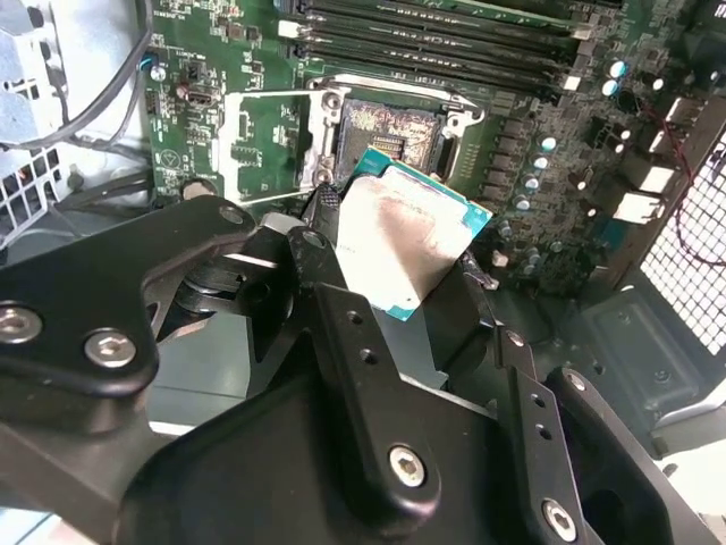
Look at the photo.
depth separation the spot at (117, 233) to the cpu cover seen at (267, 141) ... 0.192 meters
Euclidean the cpu cover seen at (267, 141)–the spot at (699, 198) ... 0.242 meters
farther from camera (the spot at (699, 198) vs the spot at (76, 103)) ... the spot at (76, 103)
